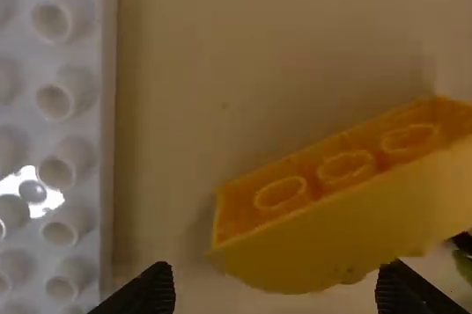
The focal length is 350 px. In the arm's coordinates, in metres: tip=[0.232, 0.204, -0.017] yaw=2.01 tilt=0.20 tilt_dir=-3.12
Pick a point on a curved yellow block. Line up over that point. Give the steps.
Curved yellow block: pixel (419, 194)
Spot straight below the gripper: (273, 251)
Error right in the image ≈ 0.027 m
Error up in the image ≈ 0.032 m
Image right, in the arm's axes = (cos(yaw), sin(yaw)) = (cos(2.01), sin(2.01)) = (-0.425, 0.905)
Image up, in the arm's axes = (-sin(yaw), cos(yaw)) = (-0.905, -0.425)
Move = error right * image right + error up * image up = 0.027 * (-0.425, 0.905) + 0.032 * (-0.905, -0.425) = (-0.040, 0.011) m
Goal = tip + move = (0.232, 0.204) + (-0.040, 0.011) = (0.192, 0.215) m
Distance to move = sqrt((-0.040)^2 + 0.011^2) = 0.041 m
Already lined up (within 0.02 m)? 0.041 >= 0.02, so no
